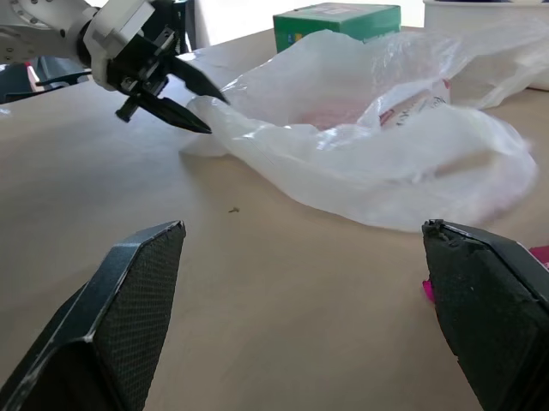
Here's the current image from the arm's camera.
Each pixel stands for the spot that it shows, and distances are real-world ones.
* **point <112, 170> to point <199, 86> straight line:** 4.6 inches
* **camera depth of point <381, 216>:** 8.3 inches
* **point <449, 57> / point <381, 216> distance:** 8.1 inches
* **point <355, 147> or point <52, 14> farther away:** point <52, 14>
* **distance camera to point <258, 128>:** 10.1 inches
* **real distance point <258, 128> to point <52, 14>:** 8.1 inches
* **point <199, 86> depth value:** 12.7 inches
